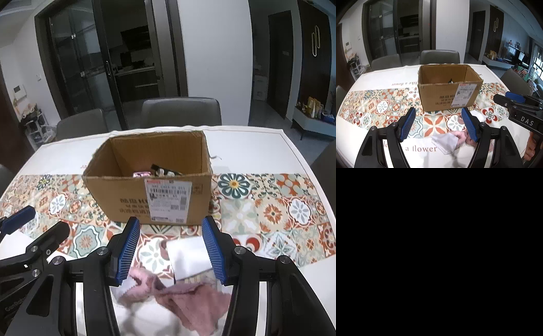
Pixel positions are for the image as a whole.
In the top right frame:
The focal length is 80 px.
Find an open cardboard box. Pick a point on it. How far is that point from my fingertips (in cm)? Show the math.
Where the fingertips would meet: at (438, 108), depth: about 13.1 cm
Open cardboard box: at (447, 94), depth: about 27.2 cm
Ahead = object depth - fingertip depth = 27.2 - 13.1 = 14.1 cm
Right of the fingertips: about 3.1 cm
Down from the fingertips: about -1.2 cm
Straight-line distance = sqrt(ahead^2 + right^2 + down^2) = sqrt(14.1^2 + 3.1^2 + (-1.2)^2) = 14.5 cm
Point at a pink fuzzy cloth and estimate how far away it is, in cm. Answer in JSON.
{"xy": [466, 137], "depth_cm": 21.1}
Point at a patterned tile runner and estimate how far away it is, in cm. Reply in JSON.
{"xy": [378, 106], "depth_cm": 33.7}
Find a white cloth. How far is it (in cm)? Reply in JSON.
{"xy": [445, 141], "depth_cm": 20.3}
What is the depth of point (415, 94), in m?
0.41
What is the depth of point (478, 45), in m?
2.46
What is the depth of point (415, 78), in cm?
52.2
